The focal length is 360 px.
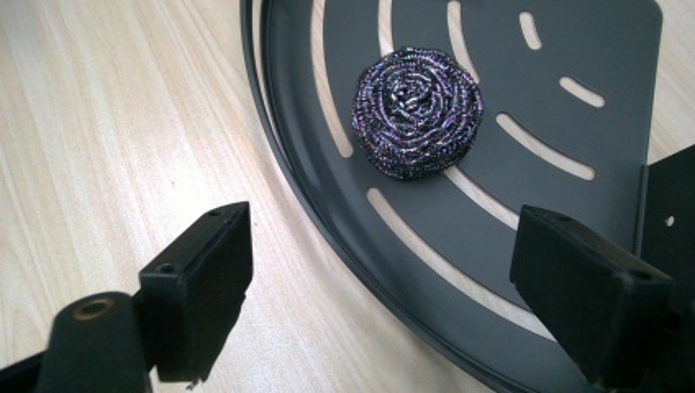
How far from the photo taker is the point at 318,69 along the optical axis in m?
0.203

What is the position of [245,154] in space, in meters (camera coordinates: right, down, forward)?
(-0.056, -0.024, 0.197)

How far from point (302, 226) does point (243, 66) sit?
0.103 meters

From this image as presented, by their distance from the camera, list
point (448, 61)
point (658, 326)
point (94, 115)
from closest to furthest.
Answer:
point (658, 326), point (448, 61), point (94, 115)

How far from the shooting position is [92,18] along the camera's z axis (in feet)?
0.746

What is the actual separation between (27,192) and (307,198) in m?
0.167

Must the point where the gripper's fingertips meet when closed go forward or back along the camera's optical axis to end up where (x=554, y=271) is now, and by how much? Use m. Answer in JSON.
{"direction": "back", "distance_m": 0.032}

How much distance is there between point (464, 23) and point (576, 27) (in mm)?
60

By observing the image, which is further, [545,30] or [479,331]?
[545,30]

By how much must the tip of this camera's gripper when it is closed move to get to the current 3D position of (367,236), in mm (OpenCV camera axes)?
(2, 11, 67)

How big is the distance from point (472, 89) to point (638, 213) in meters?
0.102

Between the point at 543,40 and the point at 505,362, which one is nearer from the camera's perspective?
the point at 505,362

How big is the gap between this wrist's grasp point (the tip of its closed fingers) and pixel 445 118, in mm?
65

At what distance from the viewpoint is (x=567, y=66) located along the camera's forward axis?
189 mm

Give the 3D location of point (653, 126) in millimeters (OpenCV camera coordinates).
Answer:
(155, -36, 178)

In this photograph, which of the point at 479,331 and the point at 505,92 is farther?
the point at 505,92

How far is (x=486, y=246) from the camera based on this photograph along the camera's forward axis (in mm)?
173

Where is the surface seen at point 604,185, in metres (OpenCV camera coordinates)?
(0.127, -0.006, 0.174)

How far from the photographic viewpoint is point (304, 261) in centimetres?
18.2

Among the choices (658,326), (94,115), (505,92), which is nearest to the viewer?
(658,326)

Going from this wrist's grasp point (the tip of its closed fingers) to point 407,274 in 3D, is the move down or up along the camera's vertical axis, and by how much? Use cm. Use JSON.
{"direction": "down", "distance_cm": 2.9}

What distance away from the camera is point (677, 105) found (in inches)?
7.07

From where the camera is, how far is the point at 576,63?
0.189m

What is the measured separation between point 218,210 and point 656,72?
0.226 metres

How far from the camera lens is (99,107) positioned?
0.698 feet

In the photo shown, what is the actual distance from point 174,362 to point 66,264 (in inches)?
6.86

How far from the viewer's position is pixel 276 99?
199 mm
